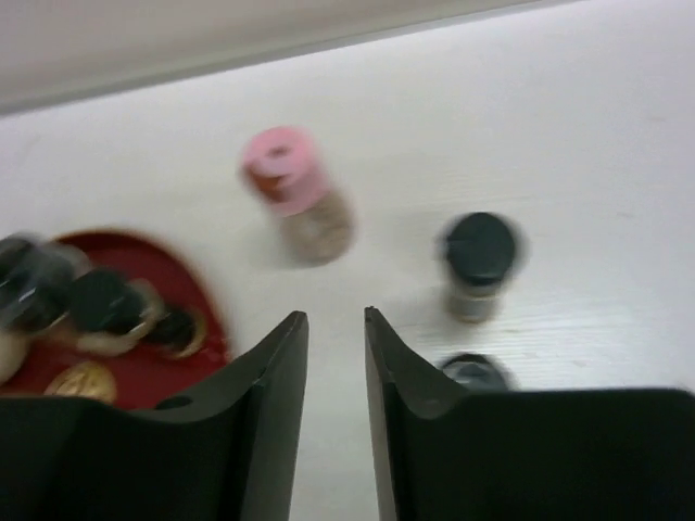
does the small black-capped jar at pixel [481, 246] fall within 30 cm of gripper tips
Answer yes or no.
yes
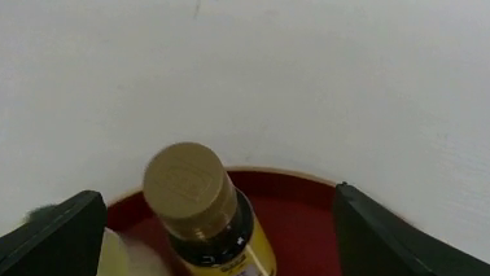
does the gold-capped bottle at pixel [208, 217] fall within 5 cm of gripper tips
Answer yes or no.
yes
